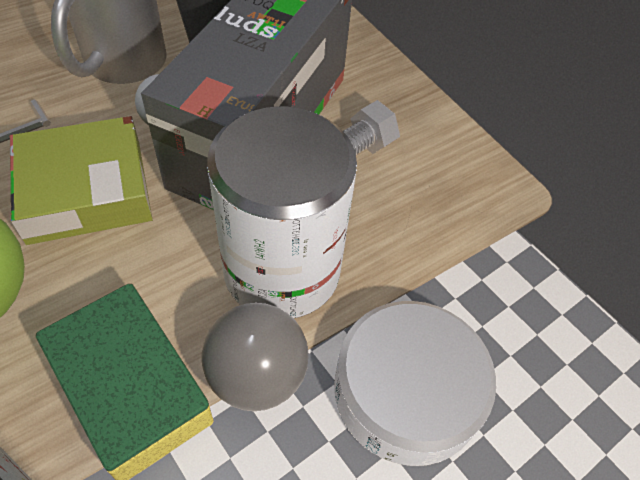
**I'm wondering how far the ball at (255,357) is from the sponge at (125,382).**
7.0 cm

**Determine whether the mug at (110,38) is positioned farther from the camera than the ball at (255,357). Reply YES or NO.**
YES

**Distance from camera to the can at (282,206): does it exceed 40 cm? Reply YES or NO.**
NO

